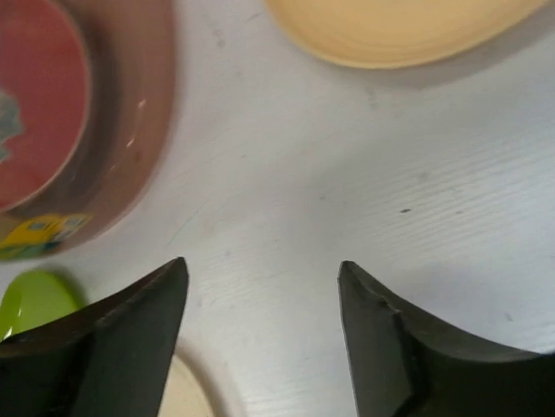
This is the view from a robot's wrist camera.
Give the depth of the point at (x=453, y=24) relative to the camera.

209 mm

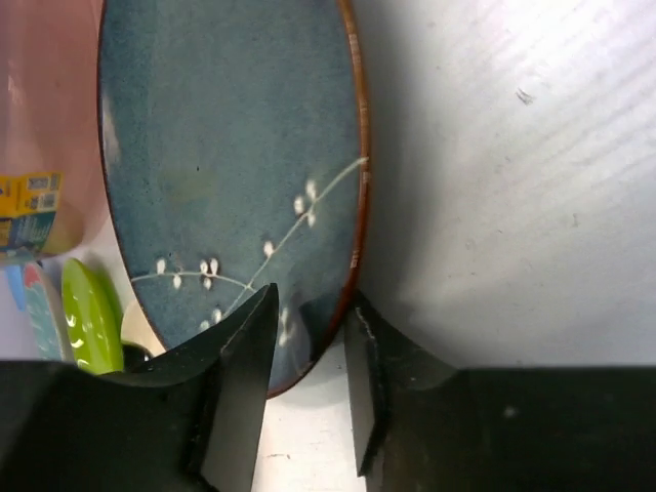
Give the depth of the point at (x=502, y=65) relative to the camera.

97 mm

